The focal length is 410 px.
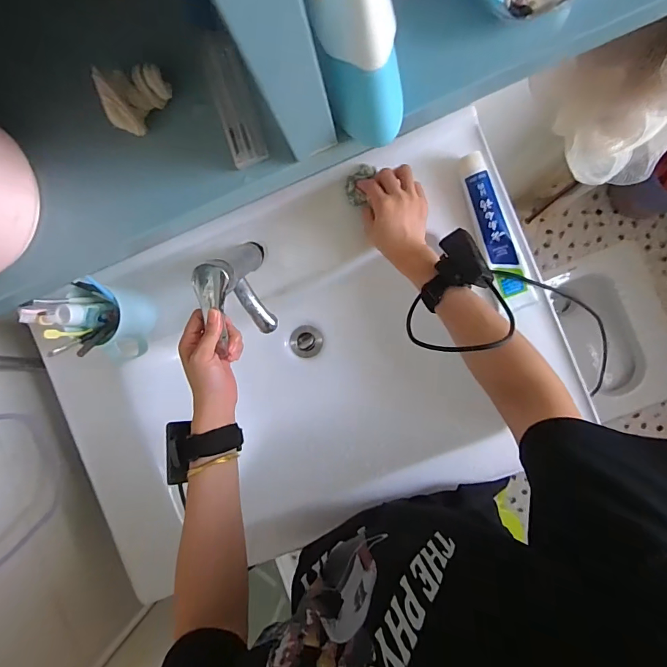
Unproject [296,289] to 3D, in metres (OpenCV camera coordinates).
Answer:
(-0.055, -0.066, 0.612)

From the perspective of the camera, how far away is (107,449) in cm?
62.5

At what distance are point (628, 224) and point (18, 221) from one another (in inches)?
61.73

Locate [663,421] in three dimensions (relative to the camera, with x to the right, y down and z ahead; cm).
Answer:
(102.2, 27.3, 127.7)

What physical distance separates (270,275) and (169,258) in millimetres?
143

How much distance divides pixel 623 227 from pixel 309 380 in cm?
118.4

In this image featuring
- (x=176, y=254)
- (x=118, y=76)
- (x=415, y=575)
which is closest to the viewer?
(x=118, y=76)

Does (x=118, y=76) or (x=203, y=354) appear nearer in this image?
(x=118, y=76)

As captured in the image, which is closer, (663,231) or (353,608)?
(353,608)

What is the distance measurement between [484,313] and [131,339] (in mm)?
469

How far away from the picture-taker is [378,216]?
0.51 meters

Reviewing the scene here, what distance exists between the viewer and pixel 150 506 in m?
0.63

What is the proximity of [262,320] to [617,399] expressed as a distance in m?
1.32

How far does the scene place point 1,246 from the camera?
166 millimetres

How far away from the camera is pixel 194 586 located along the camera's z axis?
1.316ft

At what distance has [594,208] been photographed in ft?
4.34

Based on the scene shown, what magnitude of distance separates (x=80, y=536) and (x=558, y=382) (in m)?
0.66

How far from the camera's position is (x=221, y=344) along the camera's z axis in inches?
18.95

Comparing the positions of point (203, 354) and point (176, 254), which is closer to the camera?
point (203, 354)

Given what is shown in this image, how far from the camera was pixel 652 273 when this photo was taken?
129.1 centimetres

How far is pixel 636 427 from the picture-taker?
1.28 metres

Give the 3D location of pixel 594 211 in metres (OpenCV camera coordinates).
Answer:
(0.839, -0.391, 1.324)

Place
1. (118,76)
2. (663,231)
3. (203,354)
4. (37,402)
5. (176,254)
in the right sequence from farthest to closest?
(663,231) > (37,402) > (176,254) > (203,354) > (118,76)
